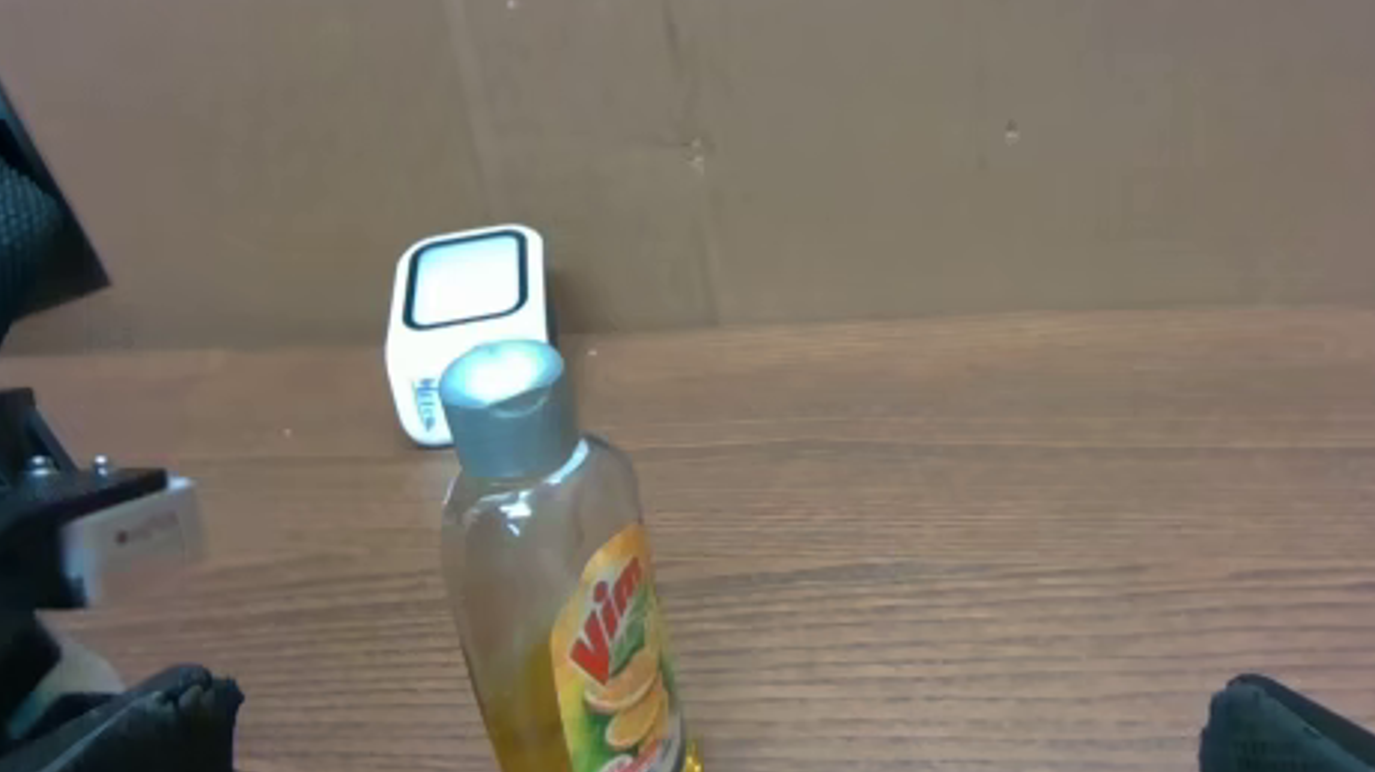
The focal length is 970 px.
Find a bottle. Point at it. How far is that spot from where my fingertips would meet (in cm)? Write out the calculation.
Where the fingertips would meet: pixel (741, 720), depth ≈ 9.5 cm
Bottle: pixel (544, 532), depth ≈ 24.0 cm
Forward = object depth − fingertip depth = 24.0 − 9.5 = 14.5 cm
Right of the fingertips ≈ -4.9 cm
Down from the fingertips ≈ 0.7 cm
Total distance = √(forward² + right² + down²) = √(14.5² + (-4.9)² + 0.7²) = 15.3 cm
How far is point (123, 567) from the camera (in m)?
0.245
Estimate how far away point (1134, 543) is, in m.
0.396
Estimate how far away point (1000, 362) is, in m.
0.554
